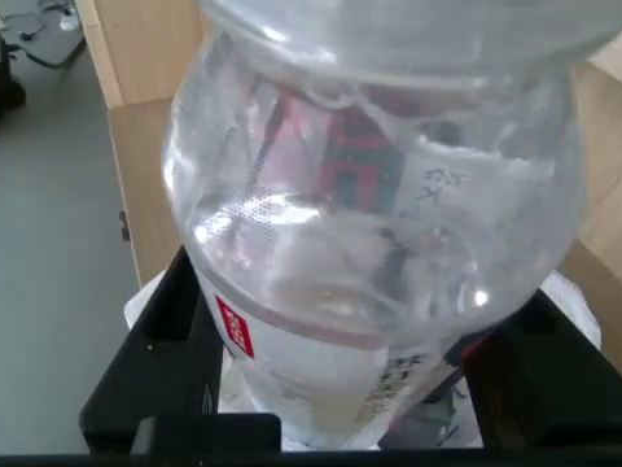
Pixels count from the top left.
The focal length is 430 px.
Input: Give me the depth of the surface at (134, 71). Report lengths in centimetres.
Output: 55.8 cm
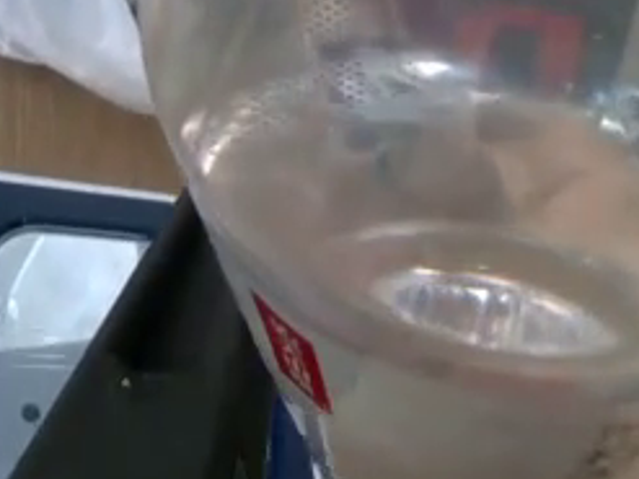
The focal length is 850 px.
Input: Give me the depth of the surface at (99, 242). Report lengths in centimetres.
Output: 22.0 cm
